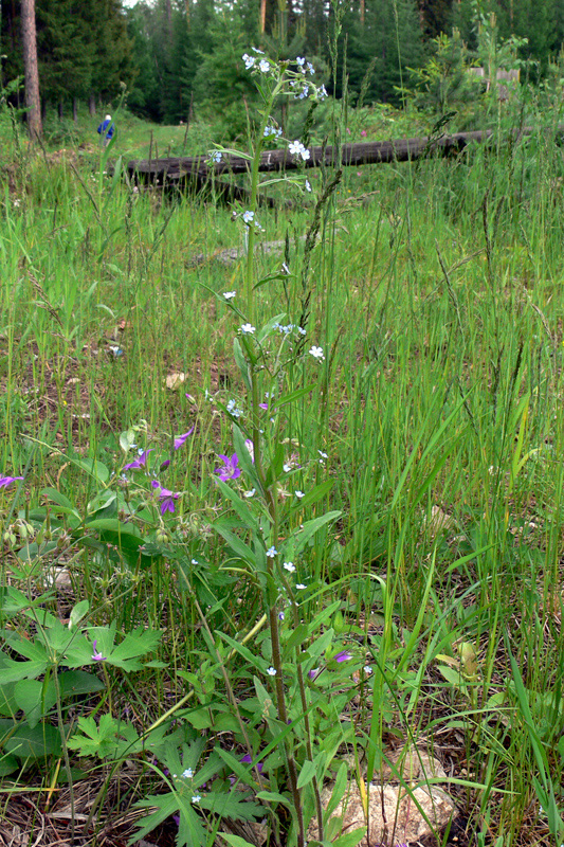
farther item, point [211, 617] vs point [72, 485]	point [72, 485]
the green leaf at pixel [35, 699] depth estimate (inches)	28.8
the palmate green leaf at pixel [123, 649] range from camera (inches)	29.5
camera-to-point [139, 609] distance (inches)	35.8
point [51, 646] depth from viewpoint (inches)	28.5
